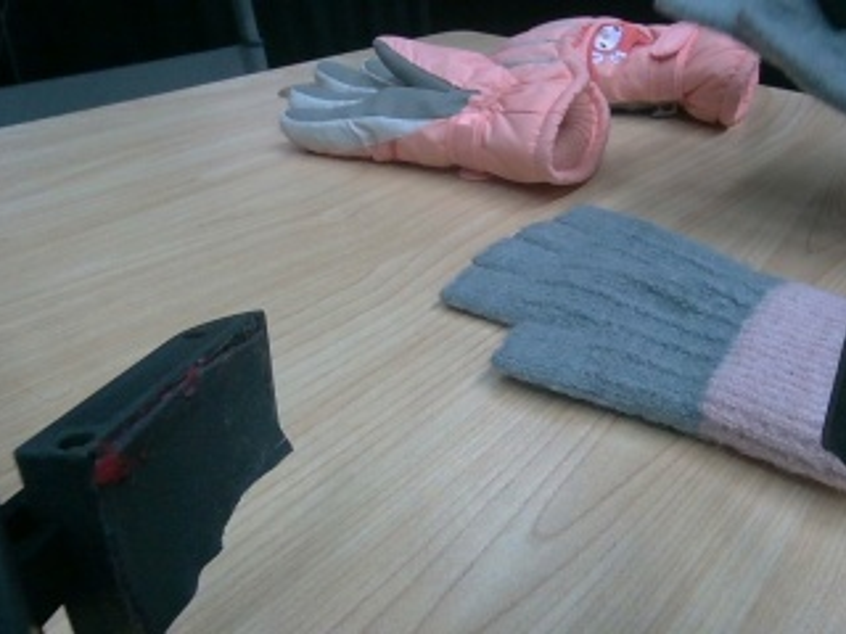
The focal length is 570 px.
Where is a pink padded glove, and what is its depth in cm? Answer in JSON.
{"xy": [466, 112], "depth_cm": 29.4}
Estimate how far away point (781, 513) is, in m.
0.14
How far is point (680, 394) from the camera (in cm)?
16.3
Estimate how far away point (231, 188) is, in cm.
30.9
